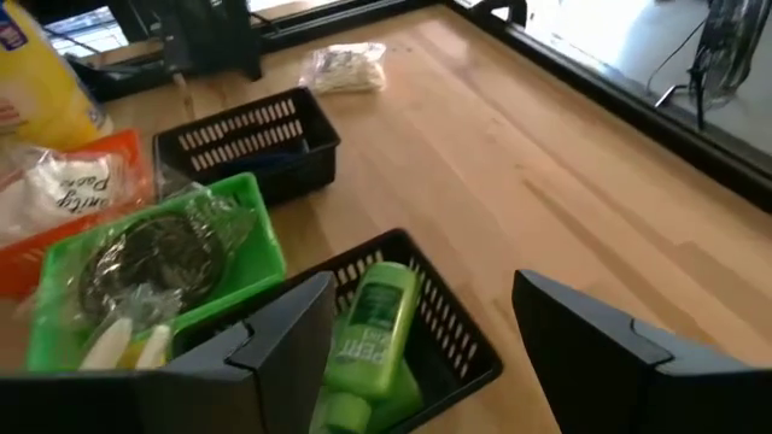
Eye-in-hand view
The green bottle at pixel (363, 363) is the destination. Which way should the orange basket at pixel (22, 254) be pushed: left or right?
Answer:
Right.
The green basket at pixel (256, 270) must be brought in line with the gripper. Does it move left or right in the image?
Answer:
Right.
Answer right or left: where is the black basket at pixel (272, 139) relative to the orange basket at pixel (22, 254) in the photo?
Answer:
Right.
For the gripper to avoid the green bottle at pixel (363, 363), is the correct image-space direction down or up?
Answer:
Up.
